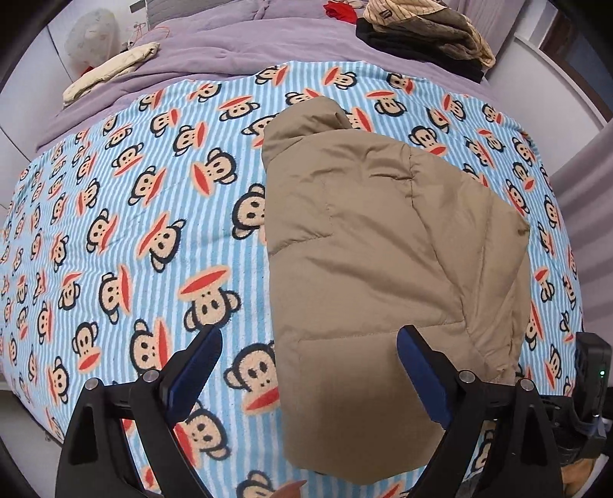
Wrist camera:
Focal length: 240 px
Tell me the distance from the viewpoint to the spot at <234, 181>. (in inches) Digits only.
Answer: 12.3
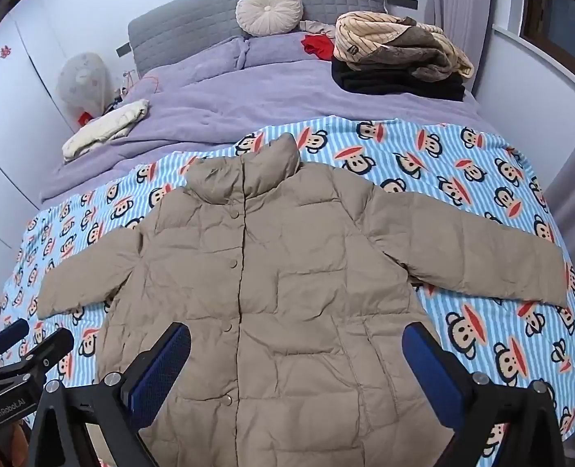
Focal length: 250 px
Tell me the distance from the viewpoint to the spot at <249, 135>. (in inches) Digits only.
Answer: 23.3
